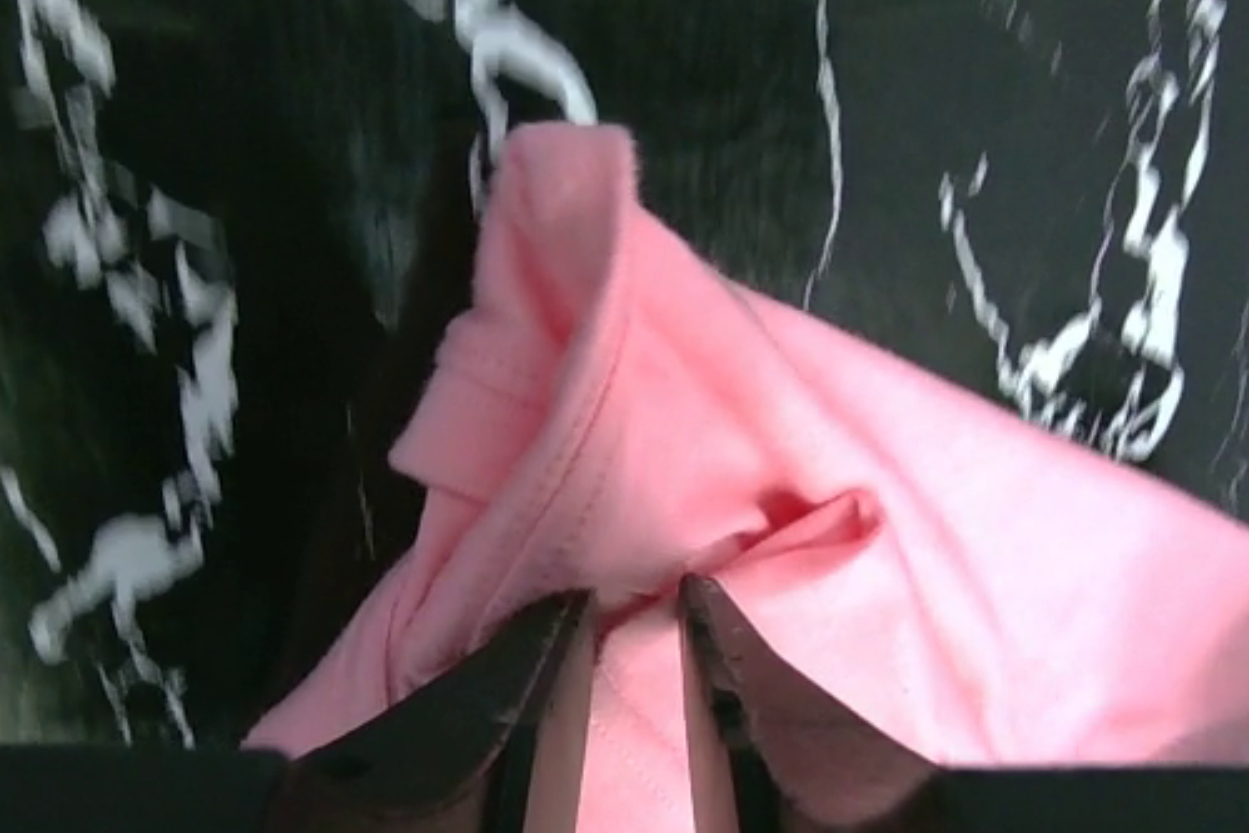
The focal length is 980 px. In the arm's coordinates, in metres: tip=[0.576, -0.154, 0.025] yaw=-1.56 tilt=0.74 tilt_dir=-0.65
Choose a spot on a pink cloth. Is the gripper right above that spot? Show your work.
Pink cloth: pixel (997, 591)
Going straight down, the gripper lands at: (629, 595)
Offset right in the image: about 0.083 m
Offset up in the image: about -0.017 m
Image right, in the arm's axes = (cos(yaw), sin(yaw)) = (cos(-1.56), sin(-1.56)) = (0.011, -1.000)
Image up, in the arm's axes = (-sin(yaw), cos(yaw)) = (1.000, 0.011)
Move = offset right * image right + offset up * image up = 0.083 * (0.011, -1.000) + (-0.017) * (1.000, 0.011) = (-0.016, -0.083) m
Goal = tip + move = (0.576, -0.154) + (-0.016, -0.083) = (0.560, -0.237) m
Length of the move = sqrt((-0.016)^2 + (-0.083)^2) = 0.085 m
Lined up (within 0.02 m)? 0.085 >= 0.02, so no
